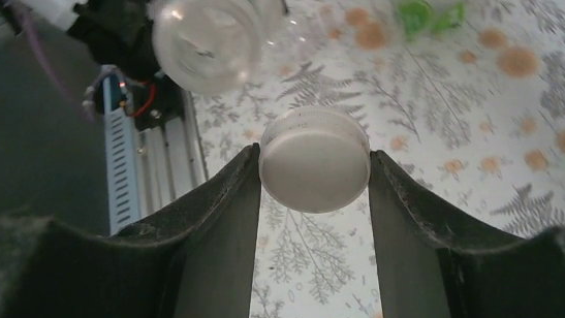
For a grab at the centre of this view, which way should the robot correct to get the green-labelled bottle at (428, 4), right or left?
right
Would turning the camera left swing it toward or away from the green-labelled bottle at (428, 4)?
away from
